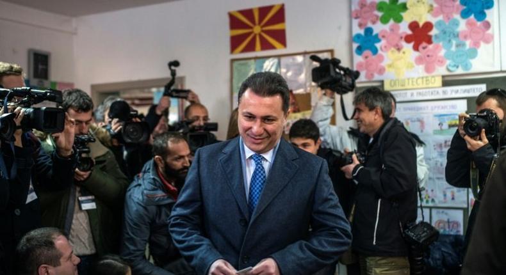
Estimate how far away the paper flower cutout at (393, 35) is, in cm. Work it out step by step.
Opposite edges: (393, 23), (393, 48)
Actual size: about 18.4 cm
Size in the image = 48 - 23 = 25 px
Focal length: about 500 px
Depth = focal length * actual size / size in the image = 500 * 18.4 / 25 = 368.0 cm
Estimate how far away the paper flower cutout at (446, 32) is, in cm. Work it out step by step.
Opposite edges: (451, 19), (451, 49)
Actual size: about 21.0 cm
Size in the image = 49 - 19 = 30 px
Depth = focal length * actual size / size in the image = 500 * 21.0 / 30 = 350.0 cm
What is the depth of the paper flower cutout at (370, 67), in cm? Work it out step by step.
Opposite edges: (355, 66), (384, 66)
Actual size: about 22.0 cm
Size in the image = 384 - 355 = 29 px
Depth = focal length * actual size / size in the image = 500 * 22.0 / 29 = 379.3 cm
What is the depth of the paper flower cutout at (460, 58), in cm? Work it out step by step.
Opposite edges: (444, 54), (477, 54)
Actual size: about 23.1 cm
Size in the image = 477 - 444 = 33 px
Depth = focal length * actual size / size in the image = 500 * 23.1 / 33 = 350.0 cm
